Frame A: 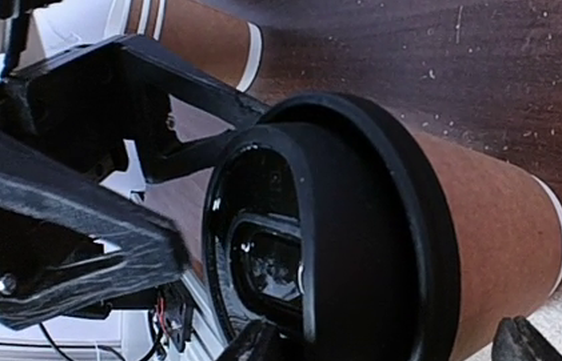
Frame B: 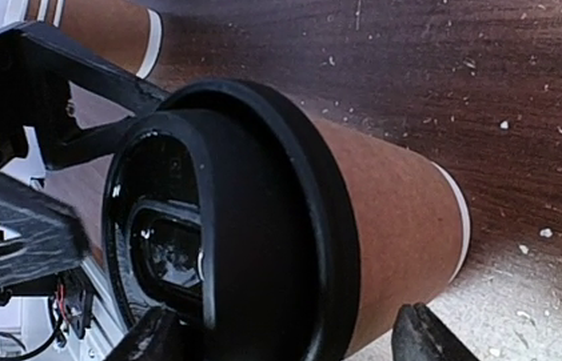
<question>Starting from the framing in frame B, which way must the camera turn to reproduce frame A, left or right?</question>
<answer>Left</answer>
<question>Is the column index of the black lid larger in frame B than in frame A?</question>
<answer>No</answer>
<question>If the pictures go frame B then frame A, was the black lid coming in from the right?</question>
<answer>No</answer>
